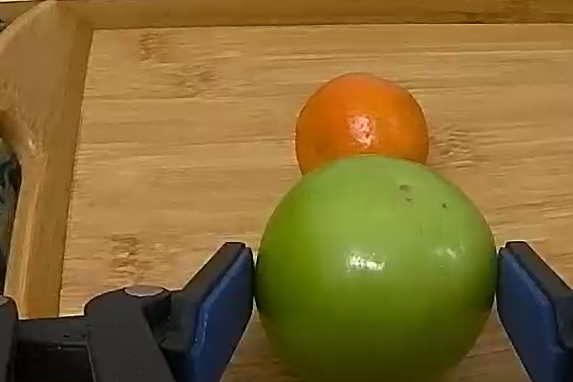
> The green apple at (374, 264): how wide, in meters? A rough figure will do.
0.05
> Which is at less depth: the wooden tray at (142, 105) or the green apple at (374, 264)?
green apple
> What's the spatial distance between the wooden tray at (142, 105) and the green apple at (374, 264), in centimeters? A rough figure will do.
15
